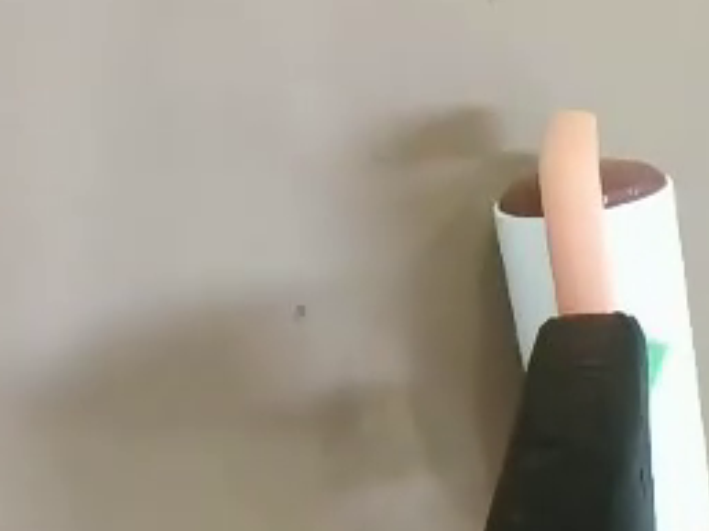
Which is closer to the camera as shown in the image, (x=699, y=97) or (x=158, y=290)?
(x=158, y=290)

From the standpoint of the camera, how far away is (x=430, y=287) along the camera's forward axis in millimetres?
242

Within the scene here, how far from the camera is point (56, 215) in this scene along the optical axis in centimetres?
19.2

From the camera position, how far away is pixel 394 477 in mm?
238

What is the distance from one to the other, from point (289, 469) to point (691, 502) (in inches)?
4.19

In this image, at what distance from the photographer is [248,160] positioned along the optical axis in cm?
21.4

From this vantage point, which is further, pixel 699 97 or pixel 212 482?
pixel 699 97

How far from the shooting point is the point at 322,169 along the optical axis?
22.5 cm

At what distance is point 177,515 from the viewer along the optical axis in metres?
0.207

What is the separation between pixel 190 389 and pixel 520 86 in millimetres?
116

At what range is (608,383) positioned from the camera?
142 mm

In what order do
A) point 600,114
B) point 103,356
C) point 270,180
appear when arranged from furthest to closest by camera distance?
1. point 600,114
2. point 270,180
3. point 103,356

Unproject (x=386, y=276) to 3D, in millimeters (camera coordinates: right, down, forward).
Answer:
(7, 2, 236)

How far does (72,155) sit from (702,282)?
0.658 feet

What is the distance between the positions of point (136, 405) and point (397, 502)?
7.3 cm

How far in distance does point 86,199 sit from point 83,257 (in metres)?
0.011

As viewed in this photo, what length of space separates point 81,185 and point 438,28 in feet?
0.317

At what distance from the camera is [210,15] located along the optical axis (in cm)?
20.8

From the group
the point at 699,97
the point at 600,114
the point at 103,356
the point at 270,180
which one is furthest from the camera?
the point at 699,97

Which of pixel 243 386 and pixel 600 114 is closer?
pixel 243 386

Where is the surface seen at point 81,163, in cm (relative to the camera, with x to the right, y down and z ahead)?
(-5.5, -2.1, 19.4)

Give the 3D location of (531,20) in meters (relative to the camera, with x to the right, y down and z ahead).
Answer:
(0.045, -0.066, 0.258)

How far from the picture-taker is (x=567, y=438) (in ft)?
0.418
